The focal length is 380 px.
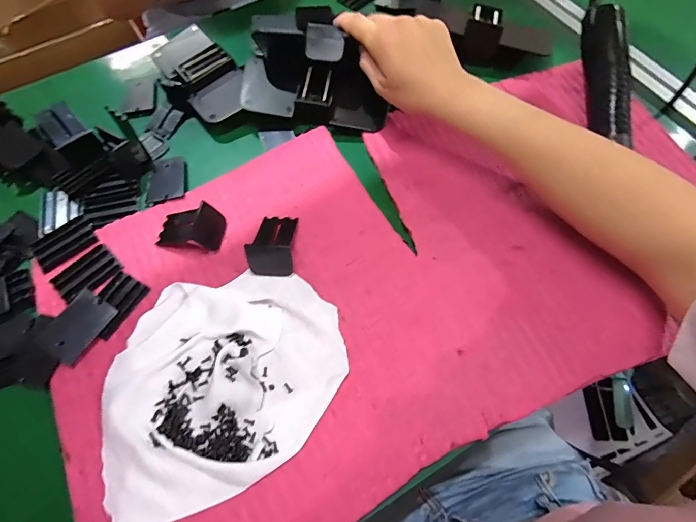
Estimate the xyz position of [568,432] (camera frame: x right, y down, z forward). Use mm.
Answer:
(495, 386, 861)

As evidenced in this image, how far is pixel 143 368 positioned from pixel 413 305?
226mm

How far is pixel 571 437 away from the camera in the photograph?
2.814 feet

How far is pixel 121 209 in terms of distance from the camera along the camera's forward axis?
1.255 ft

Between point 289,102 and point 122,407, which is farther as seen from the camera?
point 289,102

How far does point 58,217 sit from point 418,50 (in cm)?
37.3

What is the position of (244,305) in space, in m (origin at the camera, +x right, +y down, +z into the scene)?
(-0.088, 0.038, 0.325)

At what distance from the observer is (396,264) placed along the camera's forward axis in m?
0.347

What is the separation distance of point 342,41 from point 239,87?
0.414ft

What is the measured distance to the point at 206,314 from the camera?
32.2 cm

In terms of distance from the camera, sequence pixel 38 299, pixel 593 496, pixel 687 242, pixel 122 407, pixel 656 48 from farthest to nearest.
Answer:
pixel 656 48
pixel 593 496
pixel 38 299
pixel 122 407
pixel 687 242

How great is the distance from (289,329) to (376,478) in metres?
0.129

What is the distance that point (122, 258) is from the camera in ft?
1.156

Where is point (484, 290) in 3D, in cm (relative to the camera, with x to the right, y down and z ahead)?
(11.9, 2.5, 33.4)

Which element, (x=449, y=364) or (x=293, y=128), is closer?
(x=449, y=364)

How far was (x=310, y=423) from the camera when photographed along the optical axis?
0.950 feet

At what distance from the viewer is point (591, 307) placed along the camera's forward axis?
320 mm

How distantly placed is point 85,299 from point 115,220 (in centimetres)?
8.9

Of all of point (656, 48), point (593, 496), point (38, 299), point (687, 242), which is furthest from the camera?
point (656, 48)

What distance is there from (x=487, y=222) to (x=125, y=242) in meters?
0.341

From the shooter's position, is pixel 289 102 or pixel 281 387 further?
pixel 289 102

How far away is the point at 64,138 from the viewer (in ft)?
1.303

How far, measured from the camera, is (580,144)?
11.35 inches
